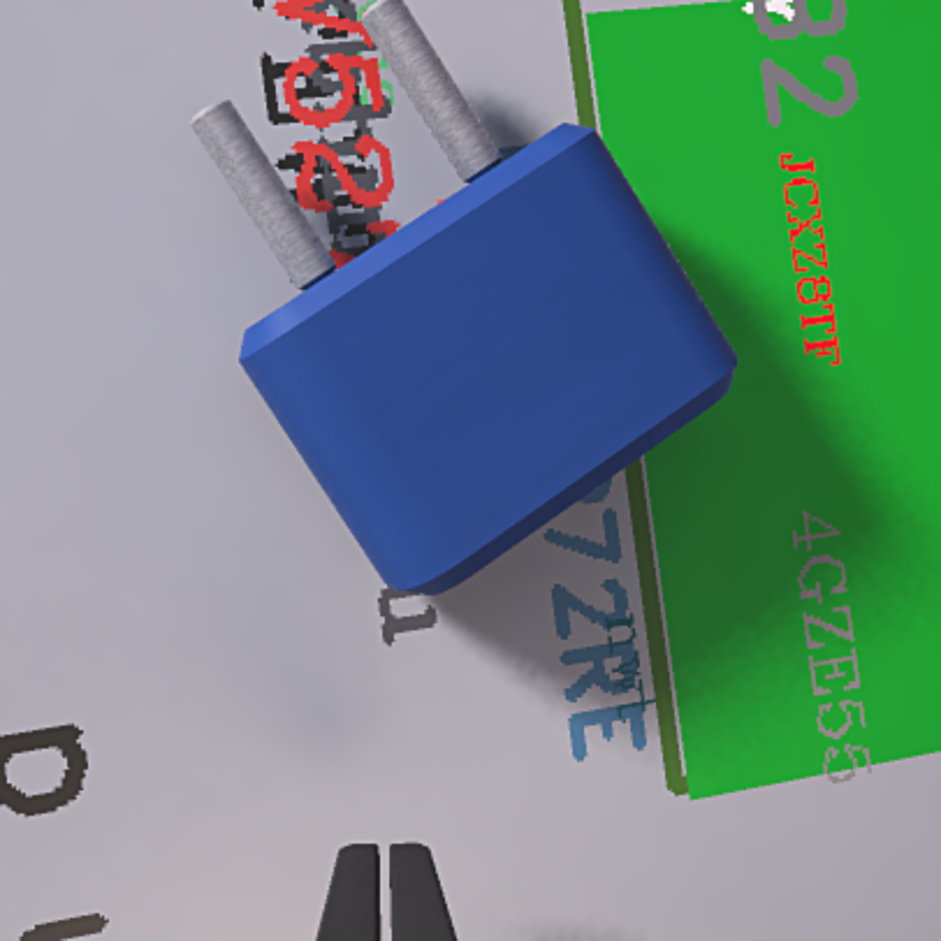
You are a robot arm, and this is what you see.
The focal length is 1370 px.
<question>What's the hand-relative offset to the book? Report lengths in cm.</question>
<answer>left: 2.7 cm / up: 2.6 cm / forward: 1.3 cm</answer>
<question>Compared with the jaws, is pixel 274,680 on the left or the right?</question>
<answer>left</answer>
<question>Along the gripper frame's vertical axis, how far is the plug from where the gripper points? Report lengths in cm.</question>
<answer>up: 4.6 cm</answer>
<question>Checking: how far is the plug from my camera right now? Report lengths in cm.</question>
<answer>approximately 12.1 cm</answer>
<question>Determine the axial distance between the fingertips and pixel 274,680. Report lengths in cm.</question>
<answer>approximately 1.4 cm</answer>
